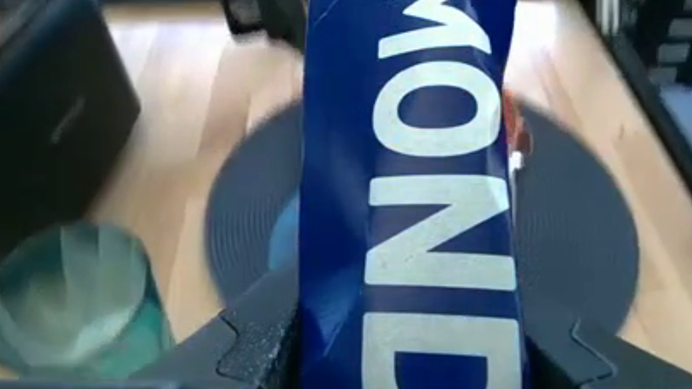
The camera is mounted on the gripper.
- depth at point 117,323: 36.4 centimeters
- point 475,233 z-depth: 7.2 centimeters
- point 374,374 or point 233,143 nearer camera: point 374,374
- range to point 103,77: 50.6 centimeters
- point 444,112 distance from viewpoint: 7.9 centimeters
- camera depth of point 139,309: 27.4 centimeters
